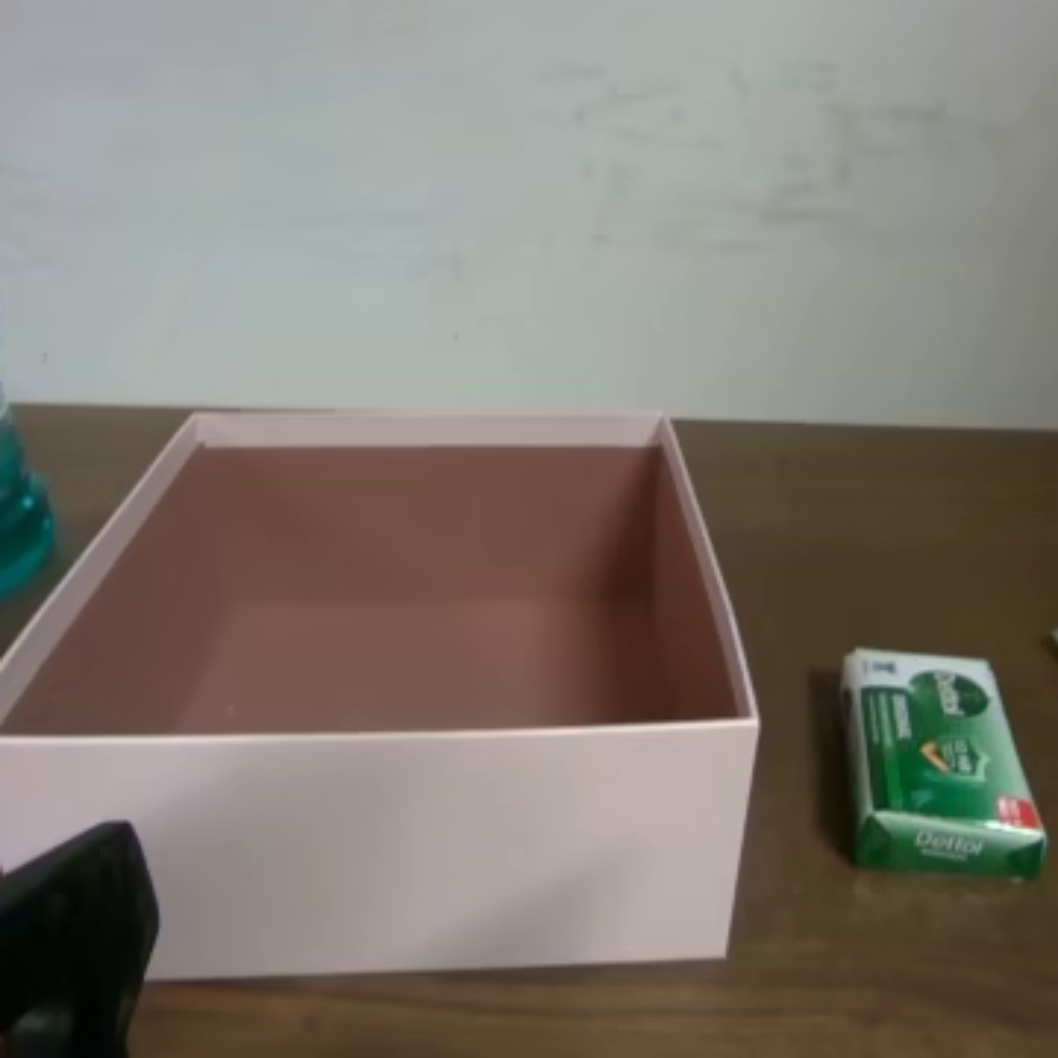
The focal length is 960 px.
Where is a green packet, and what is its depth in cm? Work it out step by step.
Position in the image: (941, 789)
Edge pixels: (853, 764), (1018, 764)
Span in pixels = 1018 - 853 = 165 px
Real span: about 5.4 cm
Distance from the camera = focal length * real span / span in pixels = 960 * 5.4 / 165 = 31.4 cm
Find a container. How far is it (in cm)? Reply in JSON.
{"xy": [371, 671], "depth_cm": 39.2}
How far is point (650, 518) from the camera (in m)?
0.41
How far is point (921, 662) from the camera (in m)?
0.36
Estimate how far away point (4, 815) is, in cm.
23.6
